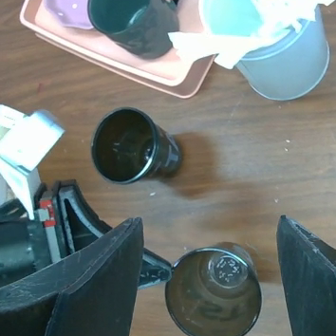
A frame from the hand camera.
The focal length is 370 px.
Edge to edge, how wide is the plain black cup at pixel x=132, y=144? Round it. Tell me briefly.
It's about 0.09 meters across.
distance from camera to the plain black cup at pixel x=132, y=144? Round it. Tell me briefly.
I'd estimate 0.49 meters.
